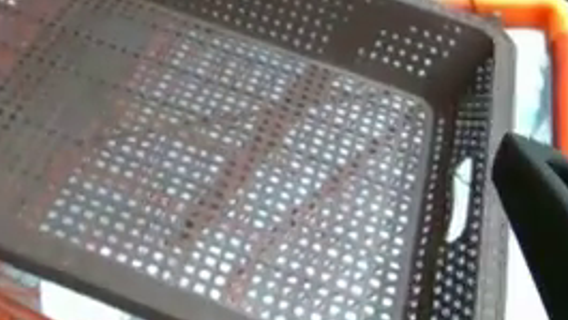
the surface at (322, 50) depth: 60.9 centimetres
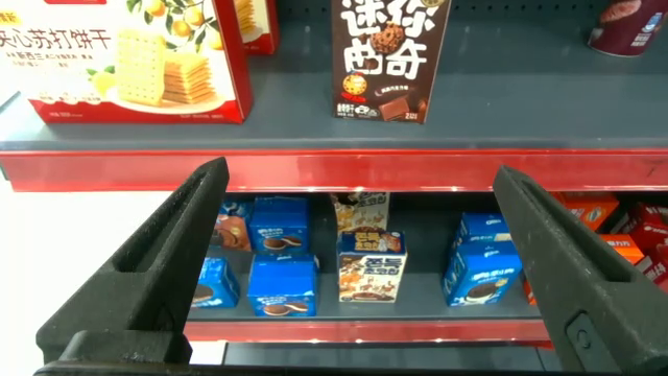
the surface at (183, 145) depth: 30.6 centimetres
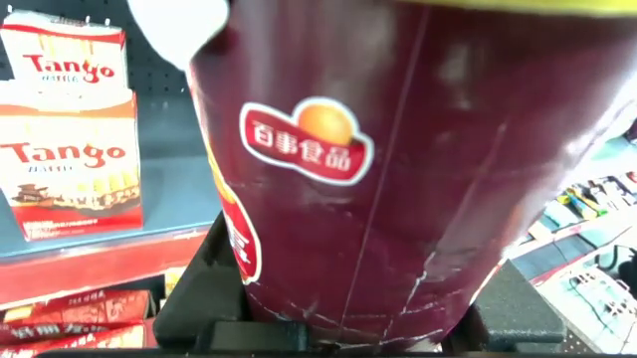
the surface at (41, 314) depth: 49.9 centimetres
